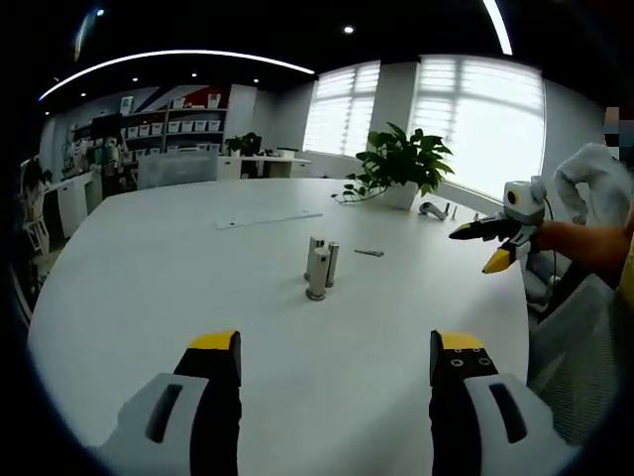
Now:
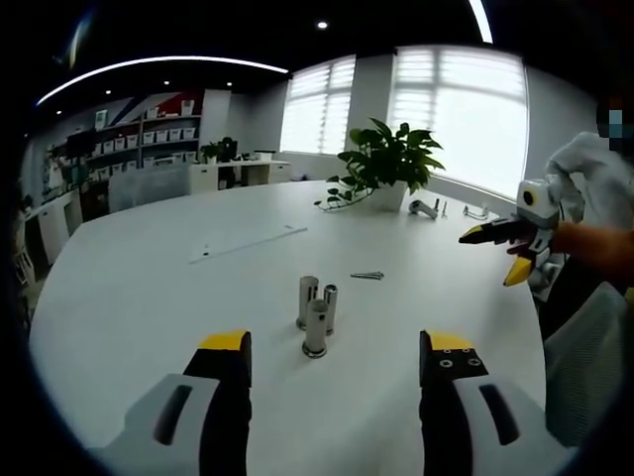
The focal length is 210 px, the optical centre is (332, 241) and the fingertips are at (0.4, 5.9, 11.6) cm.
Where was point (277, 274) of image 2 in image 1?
[289, 247]
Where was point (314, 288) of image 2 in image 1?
[321, 242]
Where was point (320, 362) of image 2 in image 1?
[318, 304]
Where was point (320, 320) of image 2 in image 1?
[322, 261]
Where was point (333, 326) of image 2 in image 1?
[333, 281]
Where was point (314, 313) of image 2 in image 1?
[318, 256]
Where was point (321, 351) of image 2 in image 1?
[321, 295]
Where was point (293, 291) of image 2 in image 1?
[304, 255]
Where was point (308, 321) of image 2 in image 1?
[311, 269]
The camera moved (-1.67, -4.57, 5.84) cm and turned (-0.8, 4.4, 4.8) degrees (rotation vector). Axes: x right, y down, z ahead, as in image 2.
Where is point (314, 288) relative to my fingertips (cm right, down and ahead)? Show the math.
Match in image 1: (321, 242)
Lens distortion: small
Corrected for the turn = (321, 242) rotated by (0.8, -4.4, -4.8) degrees = (305, 241)
Parallax in y = 241 - 288 = -47 px
Pixels from centre = 241 - 241 = 0 px
Depth = (focal length · move down - pixels from centre · move ahead) / parallax = (210 · (-4.57) - 0 · 5.84) / (-47) = (-959.7 - 0) / (-47) = -959.7 / (-47) = 20.4 cm
Right of the camera = (x - centre x) · depth / focal length = (314 - 332) · 20.4 / 210 = -1.7 cm
Down from the camera = (y - centre y) · depth / focal length = (288 - 241) · 20.4 / 210 = 4.6 cm
From the fingertips = (right, down, depth) - fingertips = (-1.7, 4.6, 20.4) - (0.4, 5.9, 11.6) = (-2.1, -1.3, 8.8) cm
Would closing now pinch that exact spot? no
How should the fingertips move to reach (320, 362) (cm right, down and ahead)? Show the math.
Match in image 1: (318, 304)
Lens distortion: too large to triangulate
Depth ≈ 18.7 cm
Right of the camera ≈ -1.2 cm
Down from the camera ≈ 12.2 cm
From the fingertips = (right, down, depth) - fingertips = (-1.2, 12.2, 18.7) - (0.4, 5.9, 11.6) = (-1.6, 6.3, 7.1) cm
Would closing now pinch that exact spot? no
